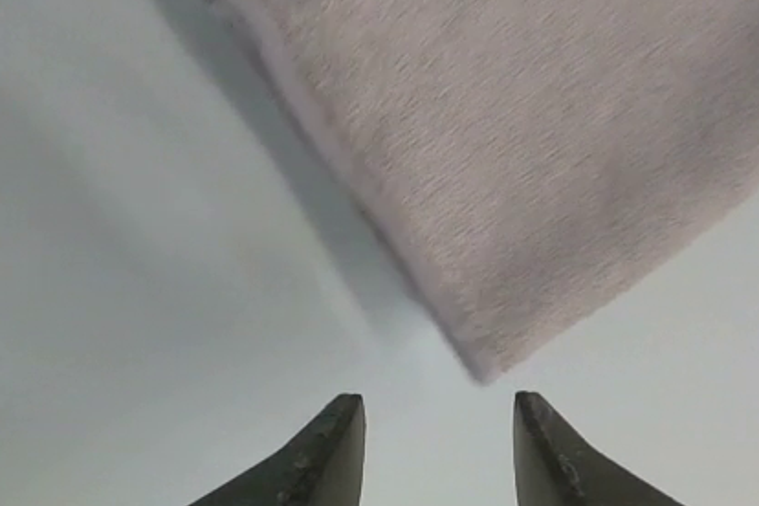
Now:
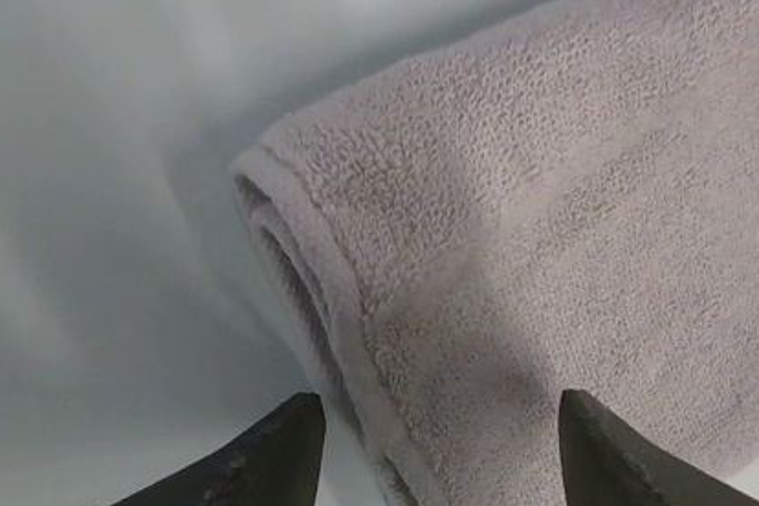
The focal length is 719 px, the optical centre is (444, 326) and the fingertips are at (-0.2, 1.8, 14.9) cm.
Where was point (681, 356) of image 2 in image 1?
[634, 97]
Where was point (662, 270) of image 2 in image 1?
[600, 14]
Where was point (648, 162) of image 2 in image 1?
out of view
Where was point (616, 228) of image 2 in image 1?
out of view
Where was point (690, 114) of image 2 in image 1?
out of view
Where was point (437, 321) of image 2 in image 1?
[376, 70]
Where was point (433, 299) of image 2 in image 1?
[369, 48]
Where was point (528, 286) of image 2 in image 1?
[463, 35]
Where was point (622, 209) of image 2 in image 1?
out of view
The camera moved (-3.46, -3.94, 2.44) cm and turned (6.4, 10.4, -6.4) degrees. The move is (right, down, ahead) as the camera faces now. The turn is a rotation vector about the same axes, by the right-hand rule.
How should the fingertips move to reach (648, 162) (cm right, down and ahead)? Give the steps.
Match in image 1: out of view, so can't triangulate
Depth ≈ 15.1 cm
Right of the camera = (x - centre x) × depth / focal length = (648 - 444) × 15.1 / 719 = 4.3 cm
Down from the camera = (y - centre y) × depth / focal length = (162 - 326) × 15.1 / 719 = -3.4 cm
From the fingertips = (right, down, depth) - fingertips = (4.3, -3.4, 15.1) - (-0.2, 1.8, 14.9) = (4.5, -5.2, 0.2) cm
Would closing now pinch that exact spot? no
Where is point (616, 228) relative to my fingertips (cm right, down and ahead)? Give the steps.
Match in image 1: out of view, so can't triangulate
Depth ≈ 15.3 cm
Right of the camera = (x - centre x) × depth / focal length = (616 - 444) × 15.3 / 719 = 3.7 cm
Down from the camera = (y - centre y) × depth / focal length = (228 - 326) × 15.3 / 719 = -2.1 cm
From the fingertips = (right, down, depth) - fingertips = (3.7, -2.1, 15.3) - (-0.2, 1.8, 14.9) = (3.9, -3.9, 0.4) cm
Would closing now pinch that exact spot? no
